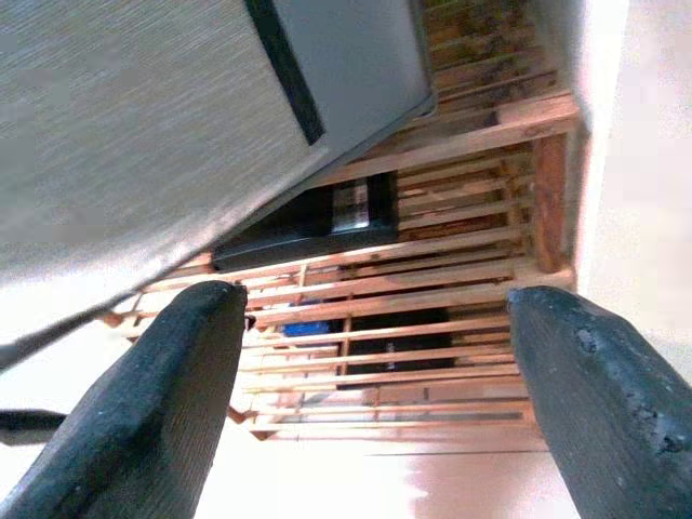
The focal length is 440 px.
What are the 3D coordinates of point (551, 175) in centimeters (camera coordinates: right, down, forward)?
(16.4, -6.3, 34.9)

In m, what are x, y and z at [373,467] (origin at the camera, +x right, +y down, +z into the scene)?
(0.049, 0.392, 0.801)

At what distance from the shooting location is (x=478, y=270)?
476 mm

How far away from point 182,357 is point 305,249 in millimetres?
475

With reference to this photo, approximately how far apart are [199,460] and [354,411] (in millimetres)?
821

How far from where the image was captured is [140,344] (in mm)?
69

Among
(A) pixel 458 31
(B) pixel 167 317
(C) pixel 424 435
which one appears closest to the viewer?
(B) pixel 167 317

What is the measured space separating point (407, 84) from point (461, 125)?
5.4 centimetres

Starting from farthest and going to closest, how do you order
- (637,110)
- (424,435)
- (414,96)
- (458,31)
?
(424,435) > (458,31) > (414,96) > (637,110)

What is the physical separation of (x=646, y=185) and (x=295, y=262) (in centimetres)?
37.9

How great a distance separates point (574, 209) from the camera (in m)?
0.36

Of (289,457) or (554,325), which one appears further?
(289,457)

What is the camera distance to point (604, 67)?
0.25 meters

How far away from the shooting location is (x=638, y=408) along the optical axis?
0.06 m

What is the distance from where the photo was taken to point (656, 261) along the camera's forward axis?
36.7 centimetres

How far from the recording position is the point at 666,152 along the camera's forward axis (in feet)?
0.92

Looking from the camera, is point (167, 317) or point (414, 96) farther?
point (414, 96)

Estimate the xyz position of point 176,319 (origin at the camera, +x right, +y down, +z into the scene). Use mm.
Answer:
(-29, 11, 74)

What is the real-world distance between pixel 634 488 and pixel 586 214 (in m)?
0.33

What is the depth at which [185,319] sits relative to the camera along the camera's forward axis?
74 millimetres

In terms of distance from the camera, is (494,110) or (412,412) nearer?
(494,110)

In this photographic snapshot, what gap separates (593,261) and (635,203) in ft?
0.24

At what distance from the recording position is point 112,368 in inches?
2.58
